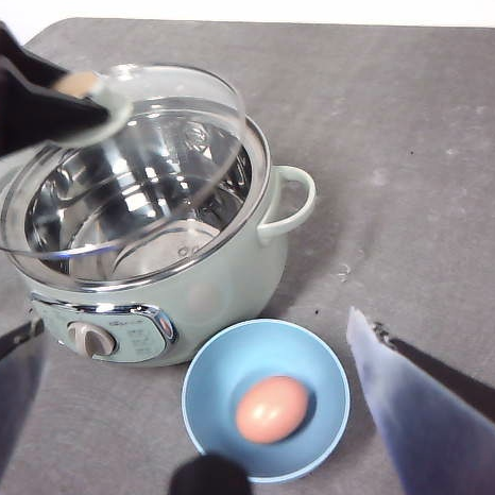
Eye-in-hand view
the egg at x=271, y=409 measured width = 5.8cm.
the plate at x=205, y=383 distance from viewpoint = 38.1cm.
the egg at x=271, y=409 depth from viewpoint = 35.4cm.
